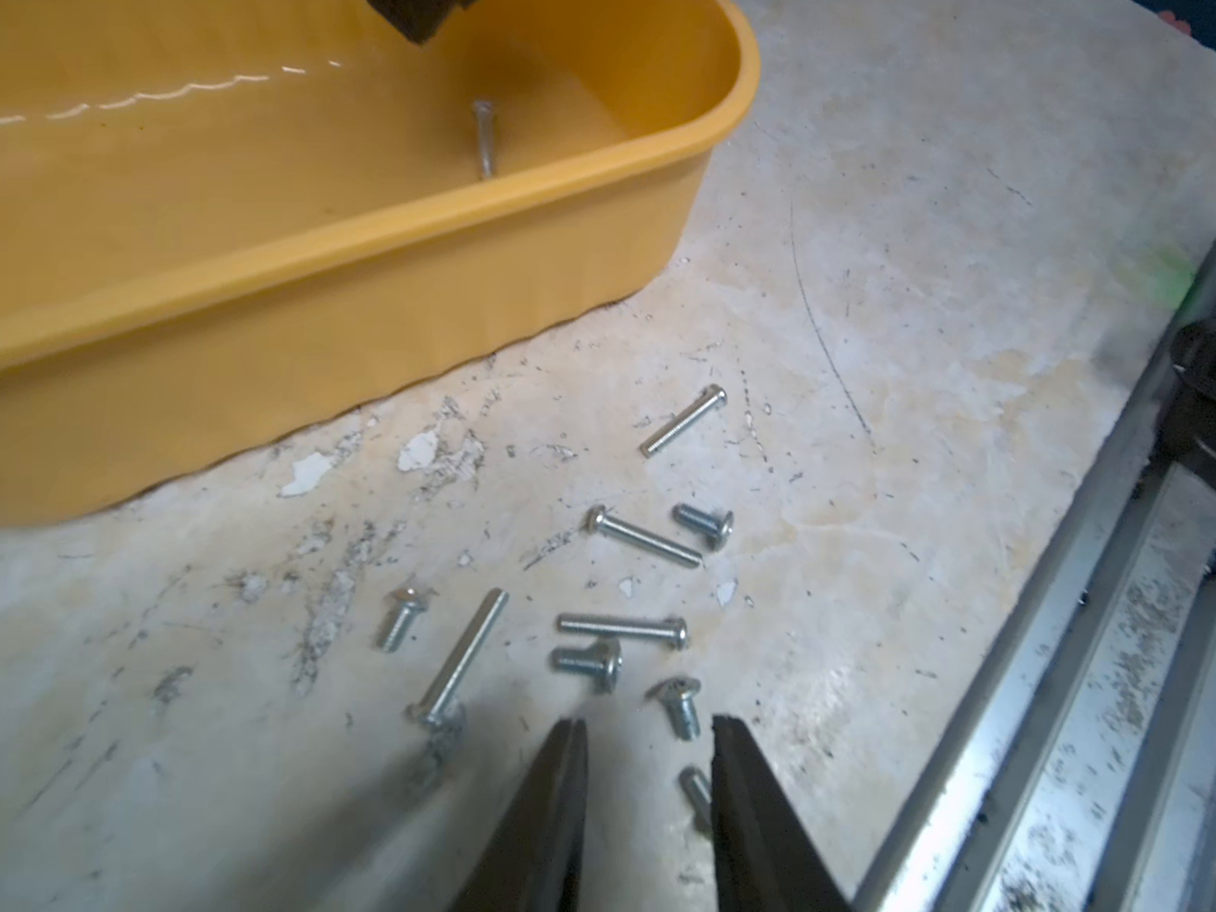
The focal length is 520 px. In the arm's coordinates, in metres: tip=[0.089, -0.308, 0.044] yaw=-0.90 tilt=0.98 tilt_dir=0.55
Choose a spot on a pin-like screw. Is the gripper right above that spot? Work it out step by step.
Pin-like screw: pixel (599, 661)
Spot straight below the gripper: (631, 743)
Error right in the image ≈ -0.009 m
Error up in the image ≈ 0.018 m
Image right, in the arm's axes = (cos(yaw), sin(yaw)) = (cos(-0.90), sin(-0.90)) = (0.622, -0.783)
Image up, in the arm's axes = (-sin(yaw), cos(yaw)) = (0.783, 0.622)
Move = error right × image right + error up × image up = -0.009 × (0.622, -0.783) + 0.018 × (0.783, 0.622) = (0.008, 0.018) m
Goal = tip + move = (0.089, -0.308) + (0.008, 0.018) = (0.097, -0.290) m
Distance to move = √(0.008² + 0.018²) = 0.01970 m
Lined up (within 0.02 m)? 0.01970 < 0.02, so yes
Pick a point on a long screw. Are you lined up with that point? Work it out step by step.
Long screw: pixel (672, 631)
Spot straight below the gripper: (631, 743)
Error right in the image ≈ 0.011 m
Error up in the image ≈ 0.025 m
Image right, in the arm's axes = (cos(yaw), sin(yaw)) = (cos(-0.90), sin(-0.90)) = (0.622, -0.783)
Image up, in the arm's axes = (-sin(yaw), cos(yaw)) = (0.783, 0.622)
Move = error right × image right + error up × image up = 0.011 × (0.622, -0.783) + 0.025 × (0.783, 0.622) = (0.026, 0.007) m
Goal = tip + move = (0.089, -0.308) + (0.026, 0.007) = (0.115, -0.301) m
Distance to move = √(0.026² + 0.007²) = 0.027 m
Lined up (within 0.02 m)? 0.027 ≥ 0.02, so no
